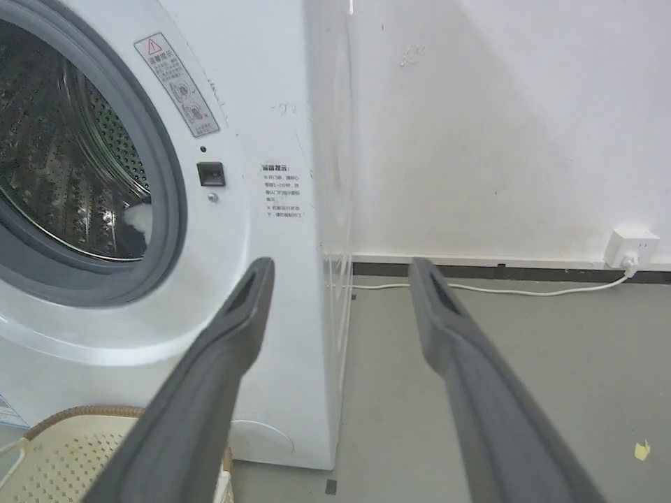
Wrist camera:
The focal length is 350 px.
[request] Estimate the distance from the camera to point column 546, row 351.
1: 13.9 in
2: 28.5 in
[reply] 2
[request] I need the actual distance from the wall socket at column 630, row 247 to point column 390, row 131, not the on-screen one.
1: 44.7 in
2: 25.7 in
[reply] 2
[request] Estimate how far point column 628, row 110 lies from point column 175, row 270 in the physical scene.
1: 76.3 in
2: 36.0 in
[reply] 2
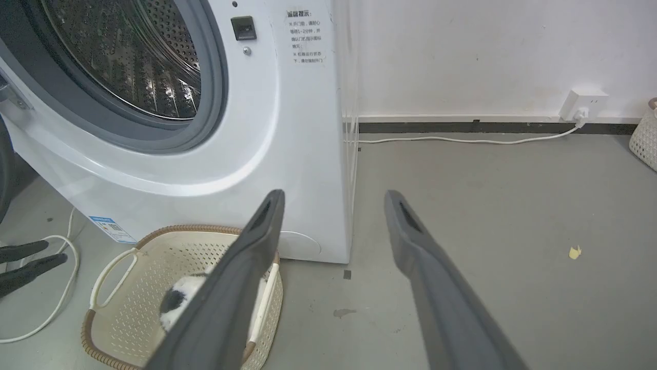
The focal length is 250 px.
[request] Estimate the distance from the camera to the wall socket at column 585, row 102.
1: 14.6 in
2: 28.3 in
[reply] 2
[request] I need the actual distance from point column 322, row 85 to point column 301, row 329, not the on-screen one.
1: 6.7 in
2: 29.4 in
3: 11.0 in
4: 18.0 in
[reply] 4
[request] Estimate how far the wall socket at column 585, row 102 lies from point column 256, row 96 in the physical scene.
1: 14.3 in
2: 38.0 in
3: 23.3 in
4: 62.0 in
[reply] 2
